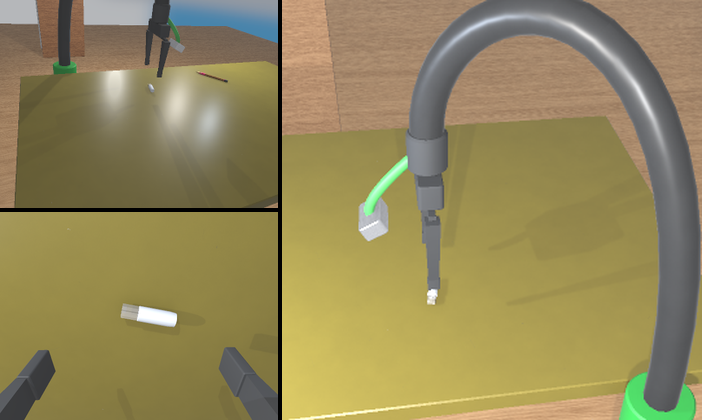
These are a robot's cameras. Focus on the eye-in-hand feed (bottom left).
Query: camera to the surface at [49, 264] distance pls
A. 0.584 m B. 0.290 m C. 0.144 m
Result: C
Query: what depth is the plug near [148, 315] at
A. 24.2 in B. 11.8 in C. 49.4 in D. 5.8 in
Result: D
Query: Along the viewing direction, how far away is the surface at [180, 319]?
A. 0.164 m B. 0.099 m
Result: A
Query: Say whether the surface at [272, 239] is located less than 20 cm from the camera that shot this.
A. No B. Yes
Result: B
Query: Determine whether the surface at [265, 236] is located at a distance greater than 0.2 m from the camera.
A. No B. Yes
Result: A
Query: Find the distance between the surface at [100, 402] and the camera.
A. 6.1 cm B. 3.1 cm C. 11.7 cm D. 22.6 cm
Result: D
